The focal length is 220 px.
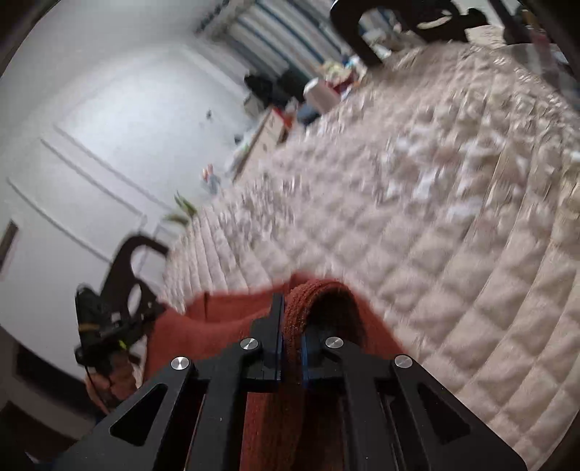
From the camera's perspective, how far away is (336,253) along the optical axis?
18.4 centimetres

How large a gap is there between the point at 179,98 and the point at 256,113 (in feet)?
4.068

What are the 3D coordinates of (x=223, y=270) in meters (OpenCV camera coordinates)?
(-0.097, 0.041, 0.323)

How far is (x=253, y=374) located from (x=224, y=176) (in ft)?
6.809

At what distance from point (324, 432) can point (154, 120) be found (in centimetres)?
245.7

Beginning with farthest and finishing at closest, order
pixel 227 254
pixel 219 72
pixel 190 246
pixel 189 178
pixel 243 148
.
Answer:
1. pixel 219 72
2. pixel 243 148
3. pixel 189 178
4. pixel 190 246
5. pixel 227 254

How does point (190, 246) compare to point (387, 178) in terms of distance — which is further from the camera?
point (190, 246)

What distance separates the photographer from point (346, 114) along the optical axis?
29.6 cm

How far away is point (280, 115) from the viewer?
274.2cm

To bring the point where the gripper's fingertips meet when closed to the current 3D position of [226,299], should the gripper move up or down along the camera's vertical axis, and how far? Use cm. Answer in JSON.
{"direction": "down", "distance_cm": 3.4}

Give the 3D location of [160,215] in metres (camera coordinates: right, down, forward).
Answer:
(-1.029, -0.220, 1.575)

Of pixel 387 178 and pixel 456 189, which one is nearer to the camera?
pixel 456 189

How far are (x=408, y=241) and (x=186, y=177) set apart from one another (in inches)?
81.53

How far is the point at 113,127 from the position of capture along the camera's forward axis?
4.369ft

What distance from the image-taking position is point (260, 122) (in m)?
2.414

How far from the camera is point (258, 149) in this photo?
7.038 feet

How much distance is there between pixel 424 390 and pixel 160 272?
5.716 ft

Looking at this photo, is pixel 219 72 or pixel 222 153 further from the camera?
pixel 219 72

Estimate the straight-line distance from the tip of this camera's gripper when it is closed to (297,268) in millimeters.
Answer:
82

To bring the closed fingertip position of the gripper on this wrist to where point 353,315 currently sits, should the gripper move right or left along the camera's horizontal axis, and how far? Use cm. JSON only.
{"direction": "right", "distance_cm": 3.3}

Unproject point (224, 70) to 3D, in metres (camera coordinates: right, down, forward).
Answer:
(-1.019, -2.782, 2.698)

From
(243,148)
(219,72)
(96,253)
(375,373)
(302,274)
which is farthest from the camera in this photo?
(219,72)

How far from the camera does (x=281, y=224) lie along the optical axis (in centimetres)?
26.9

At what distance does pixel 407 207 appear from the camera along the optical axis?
152mm

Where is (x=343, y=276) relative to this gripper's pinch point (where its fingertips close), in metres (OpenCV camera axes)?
(0.041, -0.010, 0.038)

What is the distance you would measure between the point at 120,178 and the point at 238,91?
7.812 feet

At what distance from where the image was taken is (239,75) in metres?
2.923
